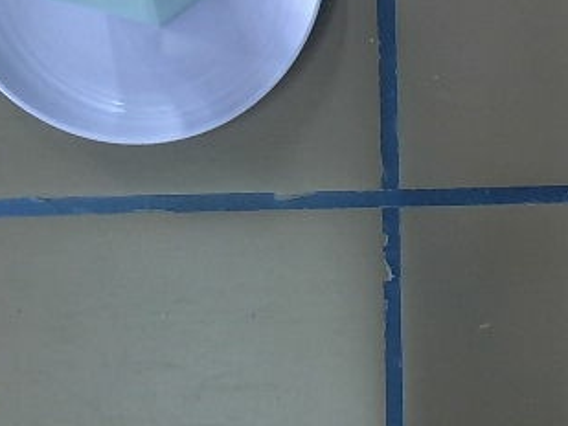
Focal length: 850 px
Operator: The surface at (265, 425) is less than 1100 millimeters from camera, true? True or false?
Robot: true
Operator: Please tell me the depth of the surface at (199, 158) as seen from the camera. (Unit: millimeters) A rough figure will do.
Robot: roughly 490 millimeters
Operator: What distance is there between the surface at (508, 226) and the surface at (199, 158) in millimeters? A rough figure will do.
Robot: roughly 177 millimeters
Operator: How far back from the lens is the surface at (508, 226) in millimeters? A rough figure will do.
Robot: roughly 472 millimeters
Operator: distance from camera to the surface at (177, 303) in millimeters? A rough figure will do.
Robot: roughly 493 millimeters
